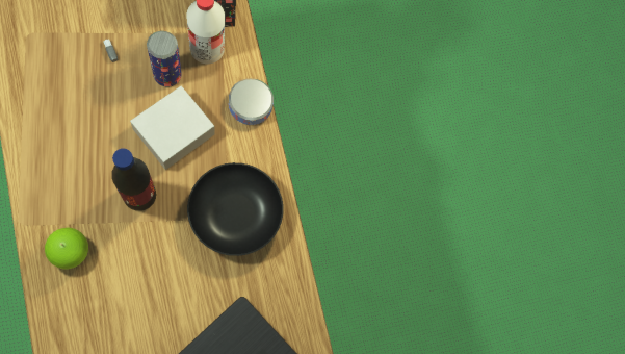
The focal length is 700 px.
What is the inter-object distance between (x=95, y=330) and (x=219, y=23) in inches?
22.88

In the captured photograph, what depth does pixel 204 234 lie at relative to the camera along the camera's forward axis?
1260 mm

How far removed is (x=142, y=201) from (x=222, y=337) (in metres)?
0.276

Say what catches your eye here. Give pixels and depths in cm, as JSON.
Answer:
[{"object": "can", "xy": [251, 101], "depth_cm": 132.6}, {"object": "bowl", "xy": [235, 208], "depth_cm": 129.7}, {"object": "bottle", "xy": [206, 28], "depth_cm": 124.2}, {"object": "box", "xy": [173, 127], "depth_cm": 127.7}]

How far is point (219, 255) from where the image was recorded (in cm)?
127.5

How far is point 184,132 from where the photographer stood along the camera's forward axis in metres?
1.277

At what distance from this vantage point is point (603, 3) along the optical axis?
8.314ft

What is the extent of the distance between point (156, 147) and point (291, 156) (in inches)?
38.89

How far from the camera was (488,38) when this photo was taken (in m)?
2.435

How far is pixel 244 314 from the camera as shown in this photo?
1240mm

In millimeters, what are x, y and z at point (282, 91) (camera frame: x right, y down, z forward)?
(-99, -279, 2283)

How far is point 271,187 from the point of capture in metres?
1.291

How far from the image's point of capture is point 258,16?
2.345 m

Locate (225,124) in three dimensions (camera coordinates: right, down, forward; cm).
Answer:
(-16.8, -10.1, 134.3)
